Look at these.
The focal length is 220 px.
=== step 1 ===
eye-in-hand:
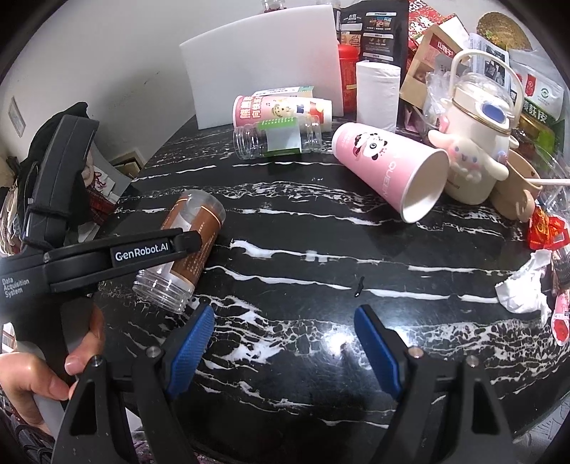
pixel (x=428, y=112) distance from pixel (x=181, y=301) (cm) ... 44
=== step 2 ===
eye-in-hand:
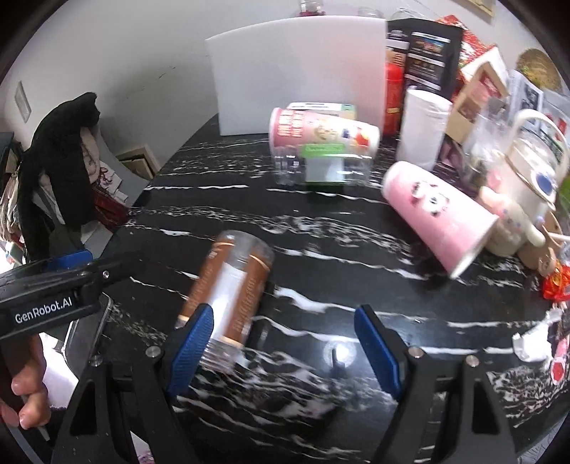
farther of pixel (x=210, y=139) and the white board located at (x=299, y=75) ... pixel (x=210, y=139)
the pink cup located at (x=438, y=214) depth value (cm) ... 18
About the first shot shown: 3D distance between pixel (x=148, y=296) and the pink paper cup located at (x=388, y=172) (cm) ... 25
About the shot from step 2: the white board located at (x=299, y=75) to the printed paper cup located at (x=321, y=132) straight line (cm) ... 15
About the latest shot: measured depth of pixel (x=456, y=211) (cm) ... 16
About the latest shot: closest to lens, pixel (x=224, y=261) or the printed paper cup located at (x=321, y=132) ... pixel (x=224, y=261)
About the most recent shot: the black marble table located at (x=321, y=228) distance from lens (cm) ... 26
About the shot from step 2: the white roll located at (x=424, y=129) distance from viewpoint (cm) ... 24
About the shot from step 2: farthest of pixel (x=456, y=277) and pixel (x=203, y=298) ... pixel (x=456, y=277)
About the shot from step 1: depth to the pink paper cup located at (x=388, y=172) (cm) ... 18
